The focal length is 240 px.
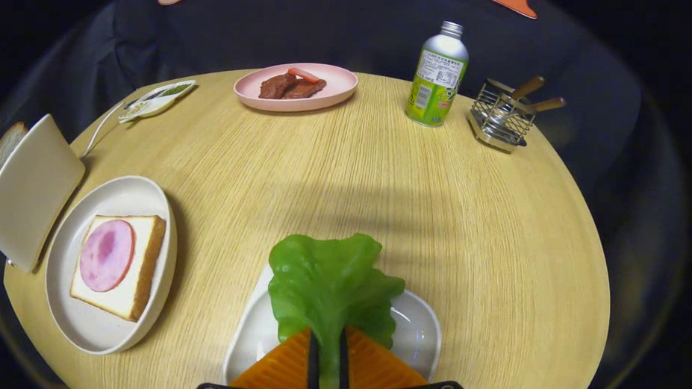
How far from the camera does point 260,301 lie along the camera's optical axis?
0.153 m

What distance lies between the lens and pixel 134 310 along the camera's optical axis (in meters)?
0.109

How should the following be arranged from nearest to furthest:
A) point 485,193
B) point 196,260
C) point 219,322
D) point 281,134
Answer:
point 219,322 < point 196,260 < point 485,193 < point 281,134

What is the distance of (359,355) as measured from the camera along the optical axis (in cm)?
9.1

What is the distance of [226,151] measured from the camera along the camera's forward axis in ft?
0.915

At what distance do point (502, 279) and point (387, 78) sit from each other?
48.5cm

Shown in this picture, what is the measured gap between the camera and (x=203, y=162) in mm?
265

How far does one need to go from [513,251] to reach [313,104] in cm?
32.4

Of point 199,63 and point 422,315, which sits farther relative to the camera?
point 199,63

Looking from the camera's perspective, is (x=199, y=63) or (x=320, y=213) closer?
(x=320, y=213)

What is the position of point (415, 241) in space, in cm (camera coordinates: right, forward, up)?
(6.4, 21.2, -4.7)

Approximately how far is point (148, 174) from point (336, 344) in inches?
12.58

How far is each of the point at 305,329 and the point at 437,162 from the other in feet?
0.843

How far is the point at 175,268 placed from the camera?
16.9 centimetres

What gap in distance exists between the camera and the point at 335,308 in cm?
12.4

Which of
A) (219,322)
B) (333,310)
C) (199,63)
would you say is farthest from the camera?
(199,63)

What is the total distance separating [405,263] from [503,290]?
0.107 metres

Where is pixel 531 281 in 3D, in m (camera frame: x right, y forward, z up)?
(0.200, 0.189, -0.094)

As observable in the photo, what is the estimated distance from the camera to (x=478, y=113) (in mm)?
327

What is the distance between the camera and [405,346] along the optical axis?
0.464ft

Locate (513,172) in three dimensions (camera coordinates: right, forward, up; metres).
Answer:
(0.243, 0.297, 0.047)

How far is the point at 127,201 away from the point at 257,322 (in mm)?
214

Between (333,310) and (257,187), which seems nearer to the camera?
(333,310)
